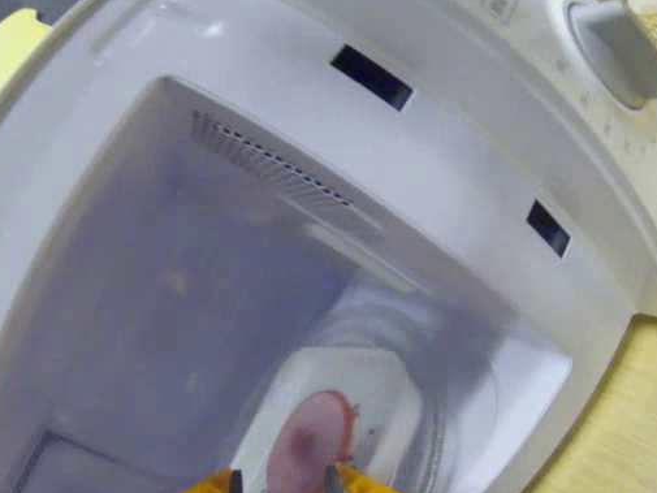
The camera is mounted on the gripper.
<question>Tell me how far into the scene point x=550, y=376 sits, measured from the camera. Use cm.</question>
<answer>about 14.5 centimeters</answer>
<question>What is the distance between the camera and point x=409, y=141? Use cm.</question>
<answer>about 10.6 centimeters</answer>
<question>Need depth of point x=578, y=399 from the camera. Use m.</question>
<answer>about 0.146 meters</answer>
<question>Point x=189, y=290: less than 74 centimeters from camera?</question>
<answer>yes</answer>
